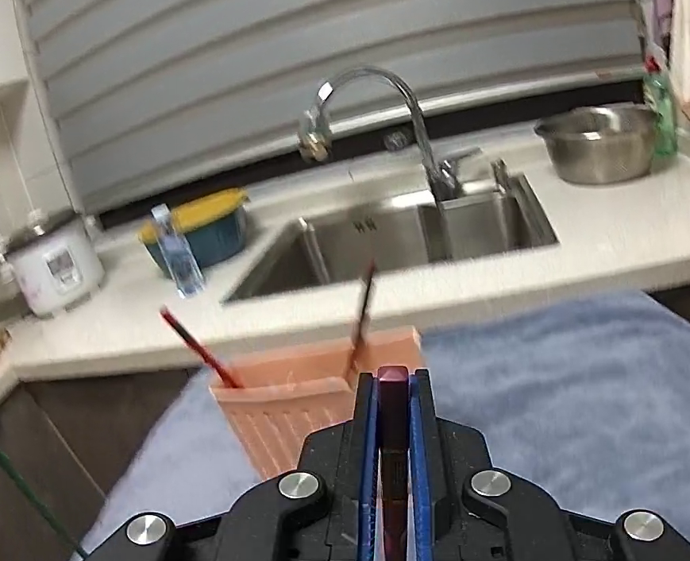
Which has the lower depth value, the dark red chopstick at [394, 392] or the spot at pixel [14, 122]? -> the dark red chopstick at [394, 392]
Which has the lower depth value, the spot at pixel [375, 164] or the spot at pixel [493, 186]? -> the spot at pixel [493, 186]
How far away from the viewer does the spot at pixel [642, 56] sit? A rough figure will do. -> 0.94 m
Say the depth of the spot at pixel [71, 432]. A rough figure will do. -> 1.00 m
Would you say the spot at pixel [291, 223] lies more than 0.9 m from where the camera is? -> yes
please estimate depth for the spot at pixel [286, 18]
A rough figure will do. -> 1.08 m
